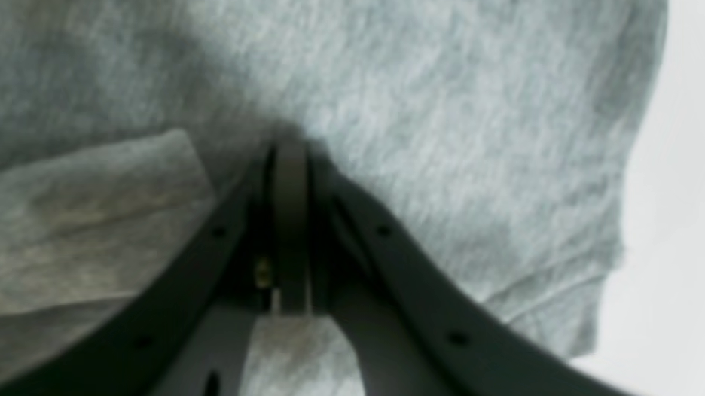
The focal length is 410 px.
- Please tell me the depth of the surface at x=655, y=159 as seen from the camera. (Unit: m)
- The surface at x=655, y=159 sits about 0.133 m away.
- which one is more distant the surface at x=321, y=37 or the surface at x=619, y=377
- I think the surface at x=619, y=377.
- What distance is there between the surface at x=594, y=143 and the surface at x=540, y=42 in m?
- It's about 0.034 m.
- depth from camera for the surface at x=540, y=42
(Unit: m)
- Roughly 0.124 m.
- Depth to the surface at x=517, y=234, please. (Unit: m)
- Depth: 0.126 m.
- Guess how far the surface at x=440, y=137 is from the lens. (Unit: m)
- Close to 0.119 m.
